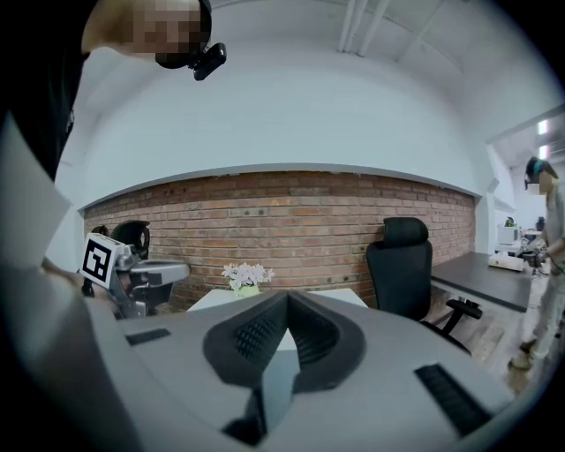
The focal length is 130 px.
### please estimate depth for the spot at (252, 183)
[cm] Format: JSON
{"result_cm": 76.0}

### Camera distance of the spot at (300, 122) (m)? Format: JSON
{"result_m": 0.629}

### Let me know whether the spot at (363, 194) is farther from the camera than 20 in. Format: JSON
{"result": true}

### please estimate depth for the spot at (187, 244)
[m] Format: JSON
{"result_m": 0.744}

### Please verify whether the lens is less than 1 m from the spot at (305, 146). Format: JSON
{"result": true}

